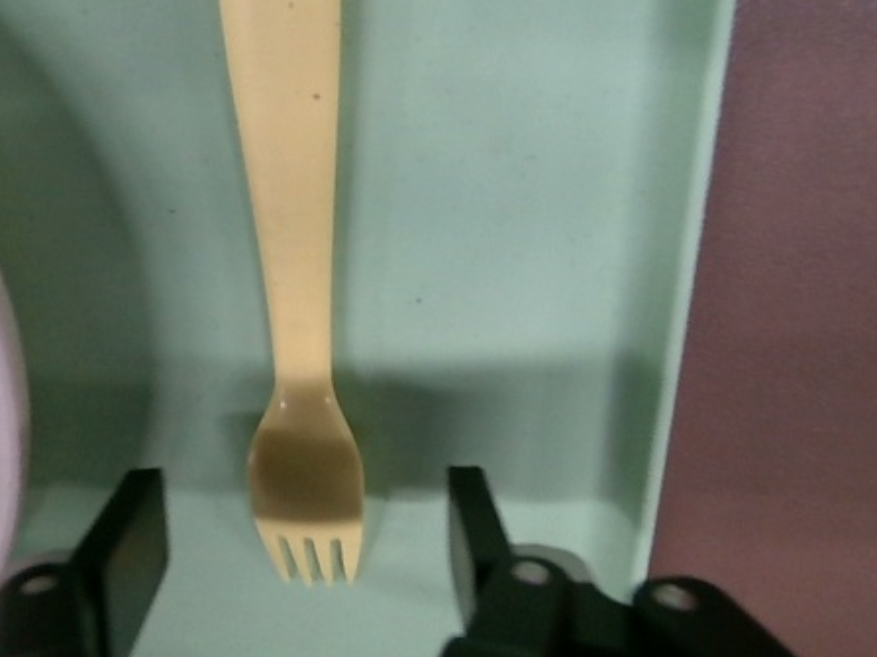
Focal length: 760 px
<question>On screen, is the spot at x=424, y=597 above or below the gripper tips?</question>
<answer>In the frame, the spot at x=424, y=597 is below the gripper tips.</answer>
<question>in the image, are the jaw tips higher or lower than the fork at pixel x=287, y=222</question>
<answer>The jaw tips are lower in the image.</answer>
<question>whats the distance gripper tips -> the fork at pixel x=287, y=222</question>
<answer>Looks like 6.3 cm.</answer>
